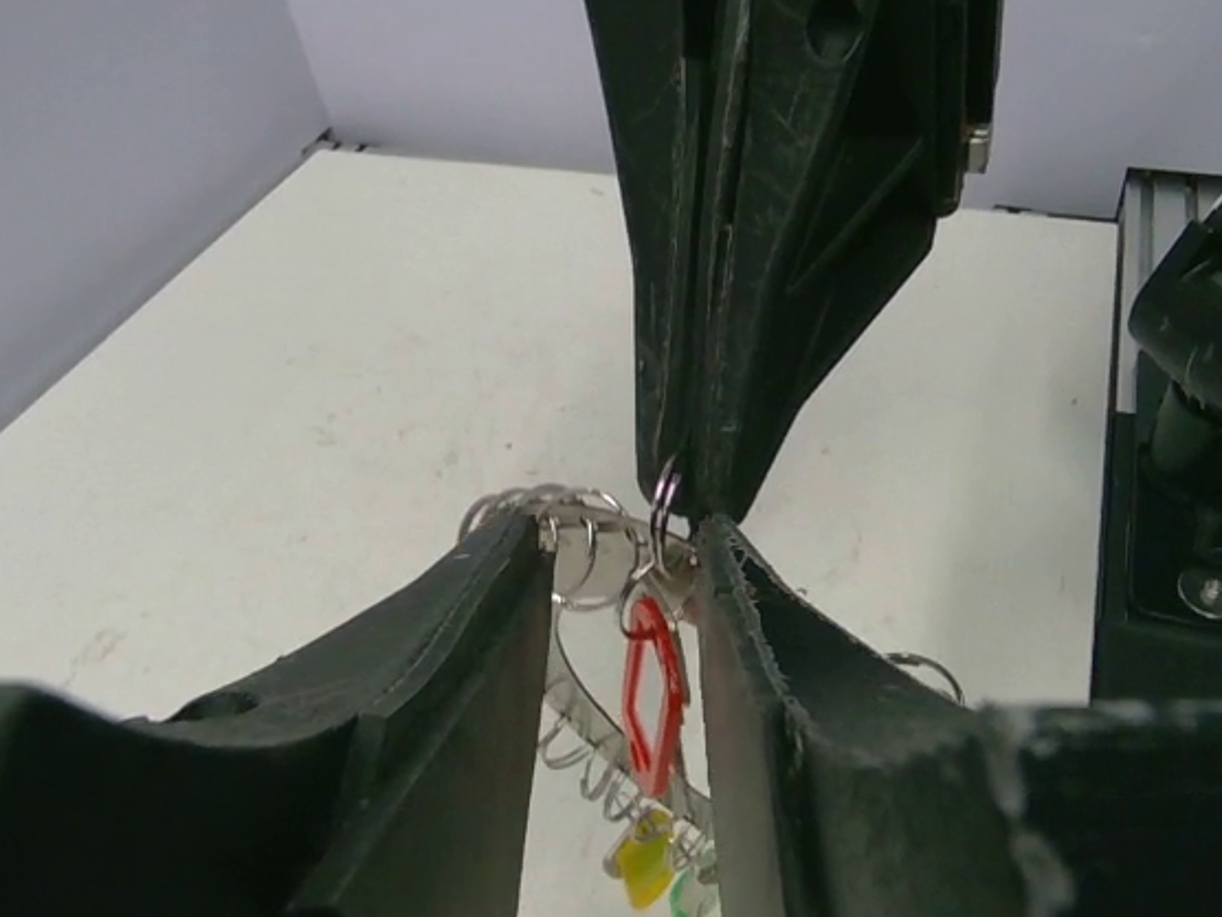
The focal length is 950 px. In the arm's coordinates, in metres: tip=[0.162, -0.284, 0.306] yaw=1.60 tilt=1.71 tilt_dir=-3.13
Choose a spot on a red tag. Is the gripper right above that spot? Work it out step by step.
Red tag: at (649, 630)
Spot straight below the gripper: (630, 609)
Error right in the image: about 0.003 m
Error up in the image: about -0.002 m
Image right, in the arm's axes = (cos(yaw), sin(yaw)) = (cos(1.60), sin(1.60)) = (-0.029, 1.000)
Image up, in the arm's axes = (-sin(yaw), cos(yaw)) = (-1.000, -0.029)
Move = error right * image right + error up * image up = 0.003 * (-0.029, 1.000) + (-0.002) * (-1.000, -0.029) = (0.002, 0.003) m
Goal = tip + move = (0.162, -0.284) + (0.002, 0.003) = (0.164, -0.281) m
Length of the move = sqrt(0.002^2 + 0.003^2) = 0.004 m
Lined up (within 0.02 m)? 0.004 < 0.02, so yes
